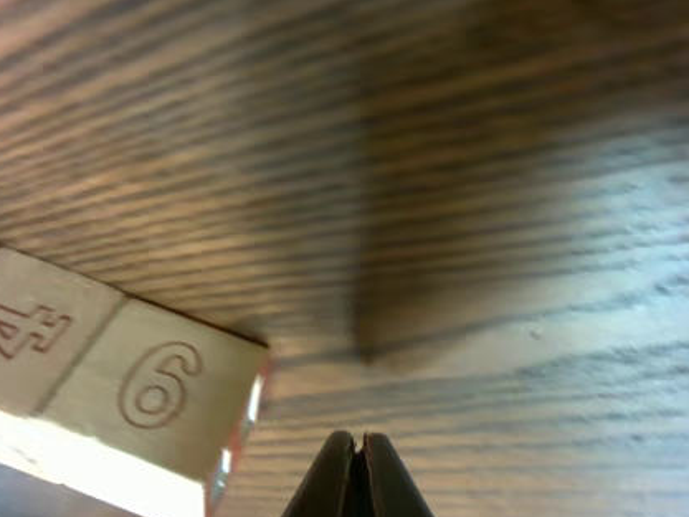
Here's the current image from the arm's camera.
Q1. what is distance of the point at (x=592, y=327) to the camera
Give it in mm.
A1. 80 mm

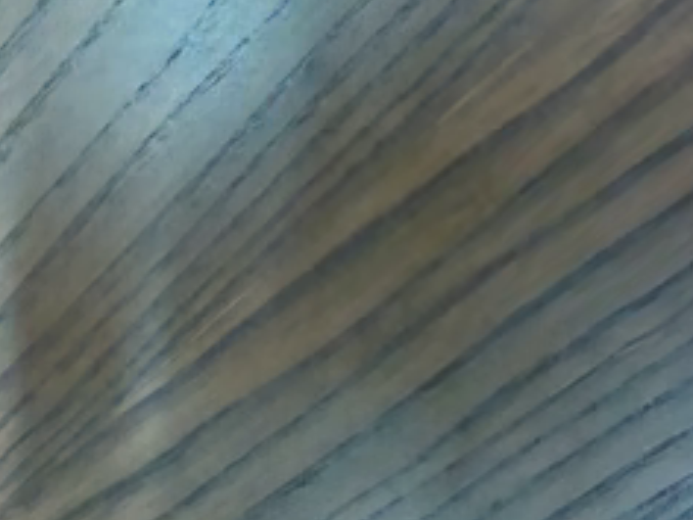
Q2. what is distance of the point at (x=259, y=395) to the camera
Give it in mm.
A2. 175 mm

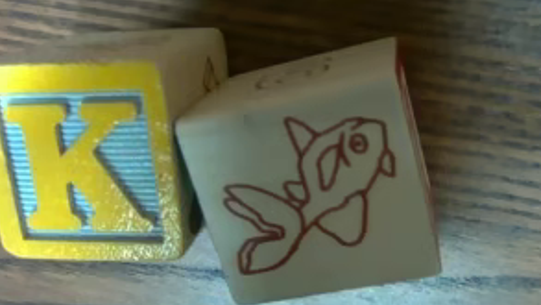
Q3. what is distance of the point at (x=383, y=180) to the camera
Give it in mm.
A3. 78 mm

